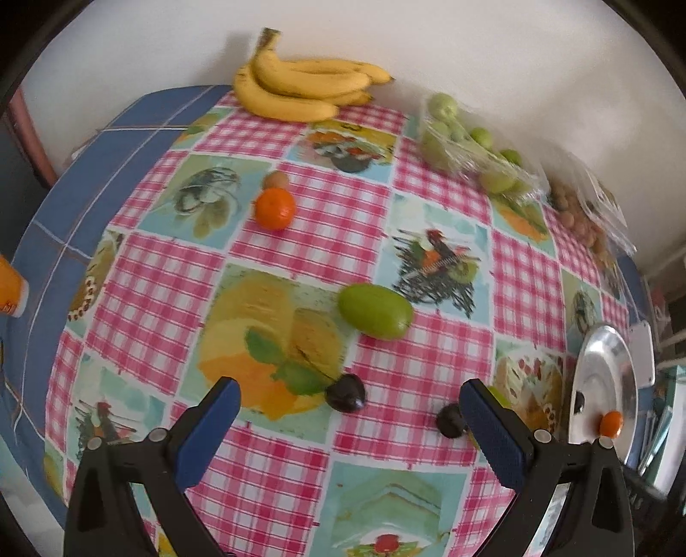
Operator: Where along the depth axis is the orange at pixel (275,209), counting from the camera in centimetres? Format: JSON
Robot: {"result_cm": 19.5}
Operator: The dark plum at pixel (345,399) from point (378,83), distance in centimetres? Format: JSON
Robot: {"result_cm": 38.9}
Operator: Camera distance of point (376,476) in centimetres? Format: JSON
Robot: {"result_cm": 16.0}
Operator: Next, the distance between point (376,476) and the green mango at pixel (375,311). Use centimetres. Format: JSON
Robot: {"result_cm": 12.1}
Operator: How far is the green mango at pixel (375,311) from where the picture was taken in centimetres? Format: JSON
Robot: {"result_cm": 17.4}
Operator: What depth would a depth sensor at the camera report for the dark plum at pixel (345,399) in centimetres? Format: JSON
Robot: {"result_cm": 16.4}
Operator: From this vantage point, how far off is point (331,381) in centimetres? Format: JSON
Robot: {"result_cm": 18.2}
